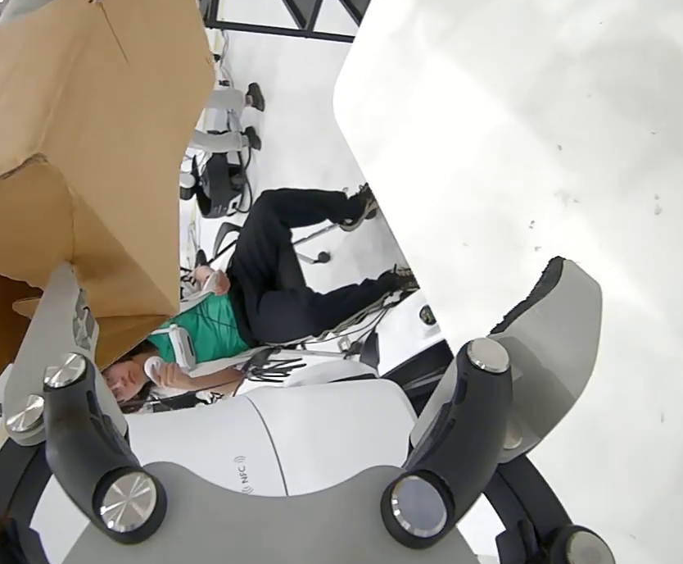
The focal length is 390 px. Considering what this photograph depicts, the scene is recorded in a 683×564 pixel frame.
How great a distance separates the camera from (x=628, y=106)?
264mm

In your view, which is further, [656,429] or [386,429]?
[386,429]

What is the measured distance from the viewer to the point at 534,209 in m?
0.345

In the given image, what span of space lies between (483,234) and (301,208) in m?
0.968

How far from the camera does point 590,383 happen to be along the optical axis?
33.4 cm

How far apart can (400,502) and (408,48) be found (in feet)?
1.564

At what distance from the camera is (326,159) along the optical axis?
6.224 feet

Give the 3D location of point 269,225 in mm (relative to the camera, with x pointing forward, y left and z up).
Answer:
(1242, 245, 183)

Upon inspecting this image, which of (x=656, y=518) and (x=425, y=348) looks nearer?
(x=656, y=518)

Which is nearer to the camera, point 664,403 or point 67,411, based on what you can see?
point 67,411

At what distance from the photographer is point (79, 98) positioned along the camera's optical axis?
0.108 meters

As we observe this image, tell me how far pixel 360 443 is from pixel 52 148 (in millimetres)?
461

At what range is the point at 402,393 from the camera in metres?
0.556

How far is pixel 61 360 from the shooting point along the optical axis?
84 millimetres

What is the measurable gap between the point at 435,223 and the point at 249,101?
8.307ft

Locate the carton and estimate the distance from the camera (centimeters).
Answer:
(11, 141), 9.0 centimeters

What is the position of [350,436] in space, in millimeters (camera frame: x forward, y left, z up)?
(485, -5, -179)

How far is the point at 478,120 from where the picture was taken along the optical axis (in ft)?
1.221
